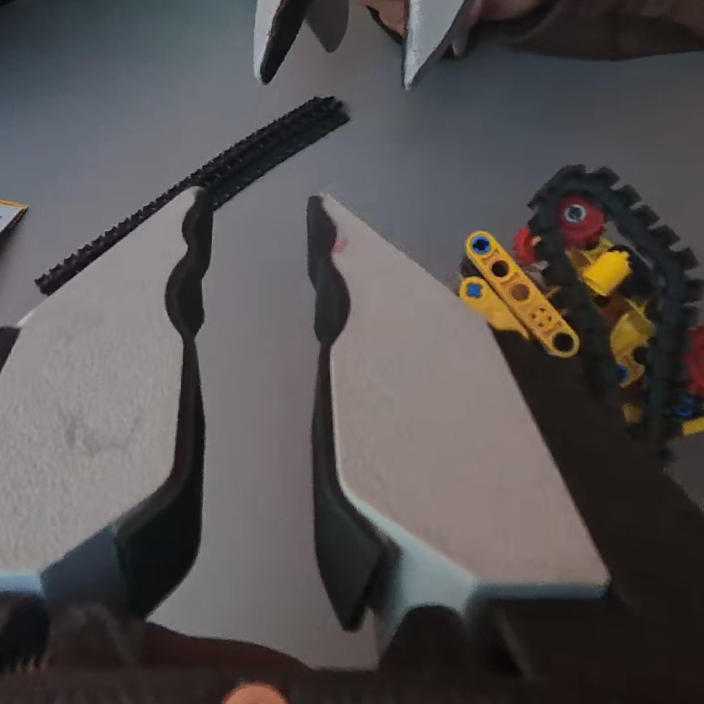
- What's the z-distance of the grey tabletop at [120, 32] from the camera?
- About 31.5 centimeters.
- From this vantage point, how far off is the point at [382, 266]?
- I'd estimate 10.7 centimeters.
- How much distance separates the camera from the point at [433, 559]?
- 7.0 centimeters from the camera.
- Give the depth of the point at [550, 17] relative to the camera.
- 31.2 centimeters.
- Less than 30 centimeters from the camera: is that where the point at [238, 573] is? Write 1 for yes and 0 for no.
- 1
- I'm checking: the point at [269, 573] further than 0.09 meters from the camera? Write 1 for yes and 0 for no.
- 1
